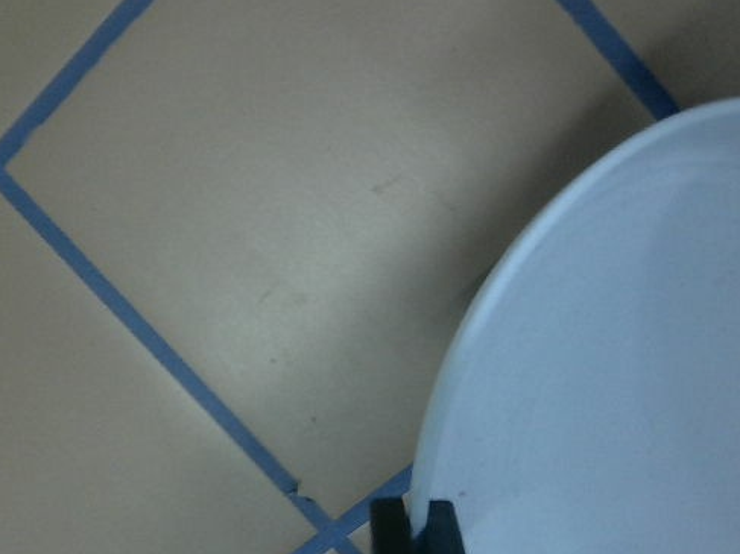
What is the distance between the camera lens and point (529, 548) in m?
0.199

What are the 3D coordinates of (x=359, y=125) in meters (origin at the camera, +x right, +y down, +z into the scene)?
(-0.005, -0.064, 0.299)

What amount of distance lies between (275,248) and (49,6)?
0.142 m

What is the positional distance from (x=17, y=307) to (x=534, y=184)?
0.247 meters

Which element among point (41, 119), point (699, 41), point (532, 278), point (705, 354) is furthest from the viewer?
point (41, 119)

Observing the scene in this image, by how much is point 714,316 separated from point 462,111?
13.0 centimetres

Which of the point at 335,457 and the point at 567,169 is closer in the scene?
the point at 567,169

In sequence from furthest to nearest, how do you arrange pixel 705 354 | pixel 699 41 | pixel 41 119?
1. pixel 41 119
2. pixel 699 41
3. pixel 705 354

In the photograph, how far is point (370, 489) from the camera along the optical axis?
33.3 cm

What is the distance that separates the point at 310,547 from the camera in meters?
0.343

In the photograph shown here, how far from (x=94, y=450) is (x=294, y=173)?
0.564ft

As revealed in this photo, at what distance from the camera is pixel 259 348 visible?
0.325 m

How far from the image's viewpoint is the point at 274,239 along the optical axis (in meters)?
0.313

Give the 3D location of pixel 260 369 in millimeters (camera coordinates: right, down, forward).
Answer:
(-51, 43, 327)

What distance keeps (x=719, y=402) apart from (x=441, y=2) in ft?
0.594

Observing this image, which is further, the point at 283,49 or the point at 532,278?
the point at 283,49

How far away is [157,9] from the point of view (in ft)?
0.980

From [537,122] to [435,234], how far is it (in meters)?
0.062

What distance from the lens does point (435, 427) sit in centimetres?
16.5

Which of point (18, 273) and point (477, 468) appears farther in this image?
point (18, 273)

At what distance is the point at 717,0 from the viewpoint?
27.2 centimetres

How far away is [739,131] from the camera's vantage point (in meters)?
0.191

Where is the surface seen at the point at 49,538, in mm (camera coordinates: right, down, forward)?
(-167, 136, 360)
